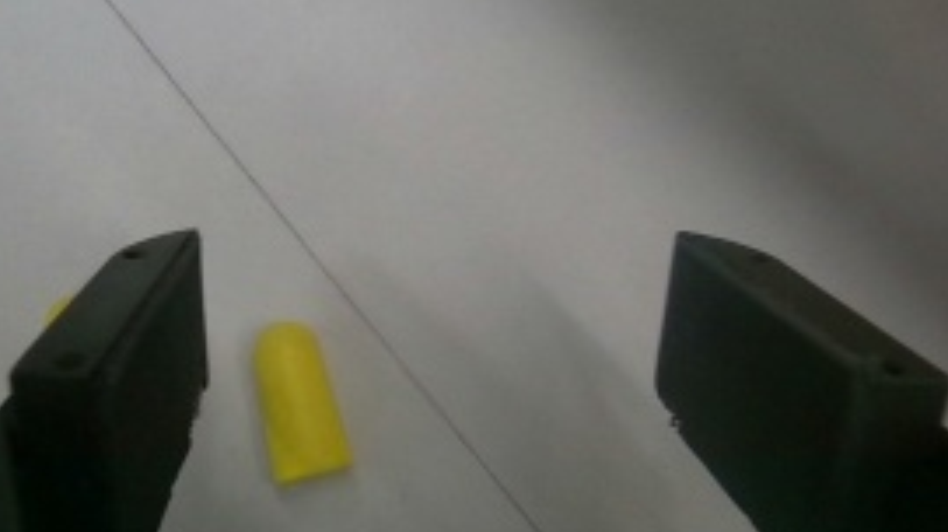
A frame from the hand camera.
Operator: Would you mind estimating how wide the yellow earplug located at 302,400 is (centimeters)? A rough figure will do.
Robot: 1 centimeter.
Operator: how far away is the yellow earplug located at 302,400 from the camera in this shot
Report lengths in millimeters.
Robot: 115 millimeters.
